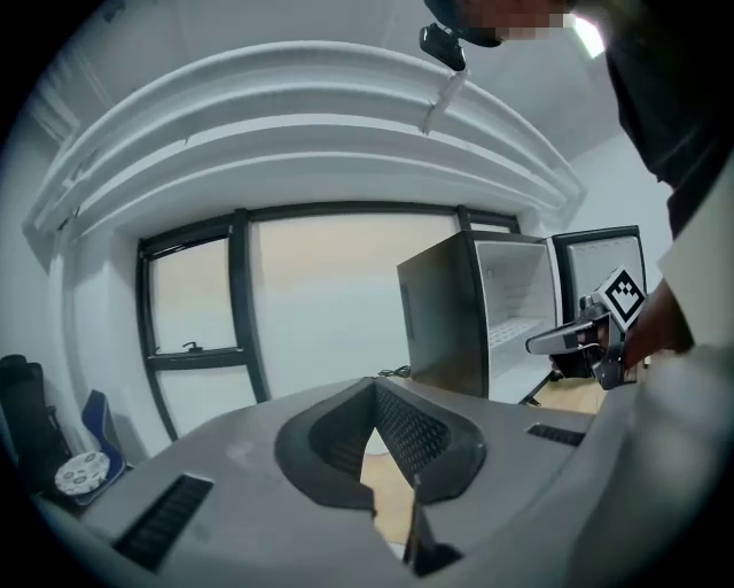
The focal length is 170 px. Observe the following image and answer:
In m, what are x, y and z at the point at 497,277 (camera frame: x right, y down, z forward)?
(0.497, -0.064, 0.590)

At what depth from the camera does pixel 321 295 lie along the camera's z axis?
1.025m

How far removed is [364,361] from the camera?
1.046 m

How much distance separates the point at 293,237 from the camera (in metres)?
1.012

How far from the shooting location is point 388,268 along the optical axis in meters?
1.139

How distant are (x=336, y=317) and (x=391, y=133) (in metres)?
1.127

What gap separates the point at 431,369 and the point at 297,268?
35.54 inches

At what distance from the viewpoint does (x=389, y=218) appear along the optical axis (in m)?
1.177

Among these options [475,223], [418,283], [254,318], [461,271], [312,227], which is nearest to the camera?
[461,271]

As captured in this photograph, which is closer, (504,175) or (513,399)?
(513,399)

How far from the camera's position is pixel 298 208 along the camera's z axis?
39.44 inches

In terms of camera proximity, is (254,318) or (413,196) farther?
(413,196)

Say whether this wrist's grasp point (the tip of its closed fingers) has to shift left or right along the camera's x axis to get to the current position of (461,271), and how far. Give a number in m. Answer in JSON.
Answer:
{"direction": "right", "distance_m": 0.177}

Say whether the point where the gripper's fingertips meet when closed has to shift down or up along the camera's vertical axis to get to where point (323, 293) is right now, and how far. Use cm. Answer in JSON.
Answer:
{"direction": "up", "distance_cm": 5.4}

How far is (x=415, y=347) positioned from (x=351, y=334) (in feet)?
1.830

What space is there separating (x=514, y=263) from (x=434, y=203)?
3.113 feet

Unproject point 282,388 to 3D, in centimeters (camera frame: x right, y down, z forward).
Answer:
(-53.6, 58.4, 92.1)

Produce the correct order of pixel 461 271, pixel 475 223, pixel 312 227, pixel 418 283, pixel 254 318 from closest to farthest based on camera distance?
pixel 461 271 → pixel 418 283 → pixel 254 318 → pixel 312 227 → pixel 475 223

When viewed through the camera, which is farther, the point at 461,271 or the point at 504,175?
the point at 504,175

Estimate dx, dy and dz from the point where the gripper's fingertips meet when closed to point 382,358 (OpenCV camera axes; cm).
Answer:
(7.1, 36.7, 96.5)

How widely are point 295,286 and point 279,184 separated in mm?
588

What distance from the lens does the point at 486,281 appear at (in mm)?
575

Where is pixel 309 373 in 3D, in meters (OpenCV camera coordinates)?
(-0.370, 0.487, 0.967)

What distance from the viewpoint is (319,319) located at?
1009 mm

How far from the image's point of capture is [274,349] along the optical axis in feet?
3.065

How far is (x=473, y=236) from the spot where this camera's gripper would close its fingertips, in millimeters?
323

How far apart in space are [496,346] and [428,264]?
0.864 feet
